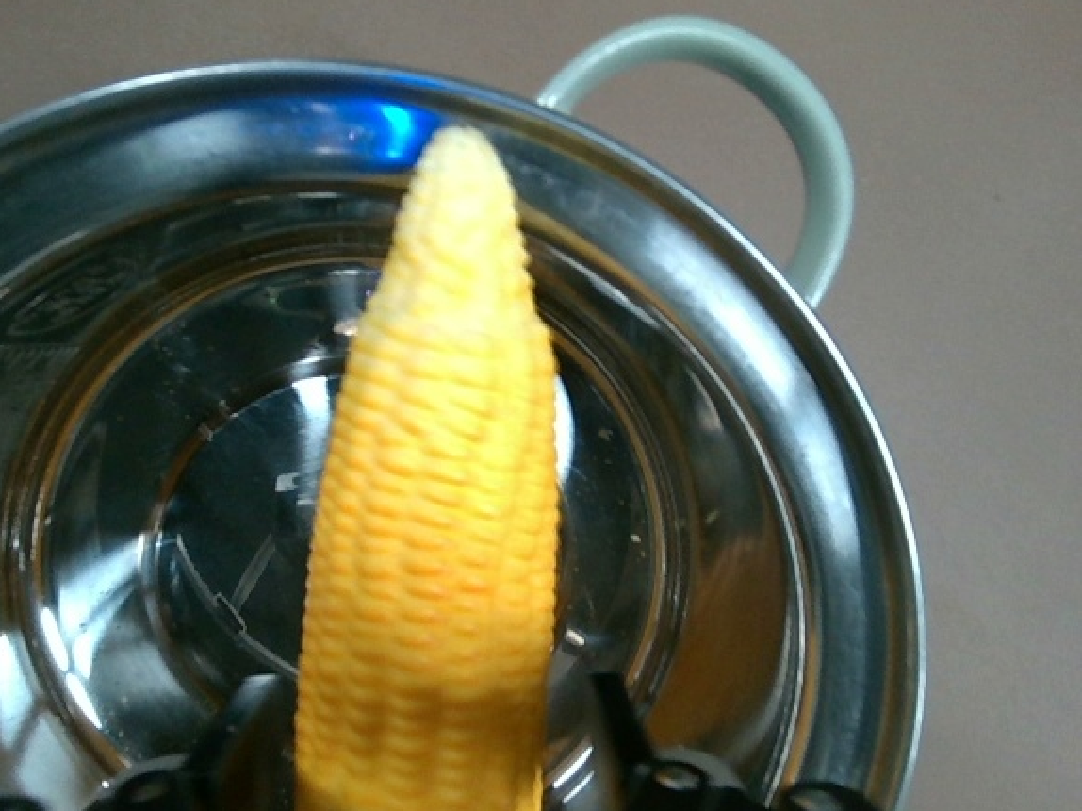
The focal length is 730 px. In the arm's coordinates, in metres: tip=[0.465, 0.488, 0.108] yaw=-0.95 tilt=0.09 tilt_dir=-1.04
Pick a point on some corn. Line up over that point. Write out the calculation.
Corn: at (434, 525)
Where the gripper would land: (435, 698)
Error right in the picture ≈ -0.001 m
Error up in the picture ≈ 0.047 m
Picture right, in the arm's axes = (cos(yaw), sin(yaw)) = (cos(-0.95), sin(-0.95)) = (0.582, -0.813)
Picture up, in the arm's axes = (-sin(yaw), cos(yaw)) = (0.813, 0.582)
Move = error right × picture right + error up × picture up = -0.001 × (0.582, -0.813) + 0.047 × (0.813, 0.582) = (0.038, 0.028) m
New position = tip + move = (0.465, 0.488) + (0.038, 0.028) = (0.503, 0.516) m
Distance to move = √(0.038² + 0.028²) = 0.047 m
Lined up already (within 0.02 m)? 0.047 ≥ 0.02, so no
